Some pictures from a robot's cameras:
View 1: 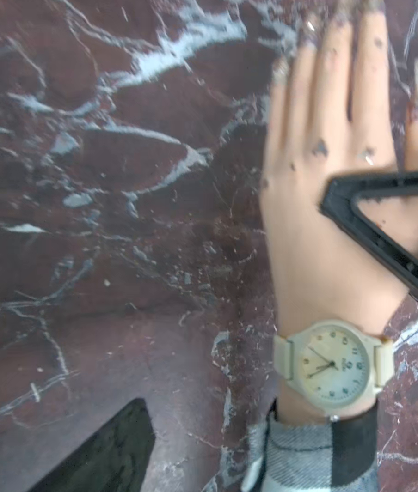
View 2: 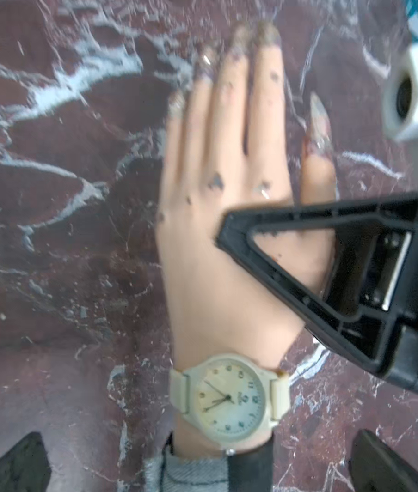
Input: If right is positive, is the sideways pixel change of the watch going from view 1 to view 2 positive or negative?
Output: negative
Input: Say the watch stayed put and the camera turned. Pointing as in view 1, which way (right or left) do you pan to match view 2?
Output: right
